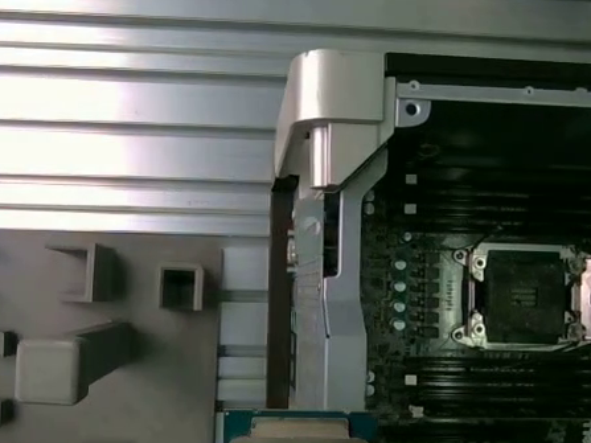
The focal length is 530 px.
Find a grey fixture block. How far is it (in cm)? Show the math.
Position in the image: (58, 369)
Edges: (67, 335), (80, 399)
Apparent size = sqrt((80 - 67)**2 + (399 - 335)**2) = 65 px
Actual size ~ 3.0 cm
Distance = focal length * actual size / apparent size = 530 * 3.0 / 65 = 24.5 cm
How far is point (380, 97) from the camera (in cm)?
21.5
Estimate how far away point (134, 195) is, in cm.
38.0
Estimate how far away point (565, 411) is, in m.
0.364
